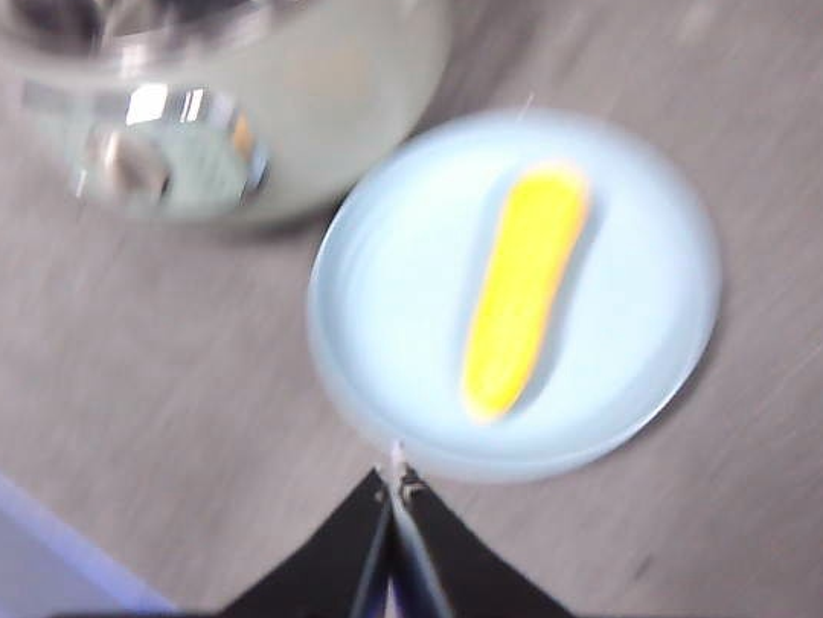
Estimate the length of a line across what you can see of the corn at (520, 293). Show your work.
Real size ≈ 3.6 cm
Opposite edges: (483, 280), (552, 304)
Apparent size = √((552 − 483)² + (304 − 280)²) = 73 px
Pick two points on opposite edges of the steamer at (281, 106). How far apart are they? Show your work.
Real size ≈ 20.7 cm
Opposite edges: (23, 106), (425, 106)
Apparent size = 425 − 23 = 402 px
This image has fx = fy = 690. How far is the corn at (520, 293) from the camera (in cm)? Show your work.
Distance = focal length × real size / apparent size = 690 × 3.6 / 73 = 34.0 cm
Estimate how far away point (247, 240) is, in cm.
41.5
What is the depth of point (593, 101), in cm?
42.2
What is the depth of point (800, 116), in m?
0.392
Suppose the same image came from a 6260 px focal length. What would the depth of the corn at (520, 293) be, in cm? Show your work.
Distance = focal length × real size / apparent size = 6260 × 3.6 / 73 = 308.7 cm
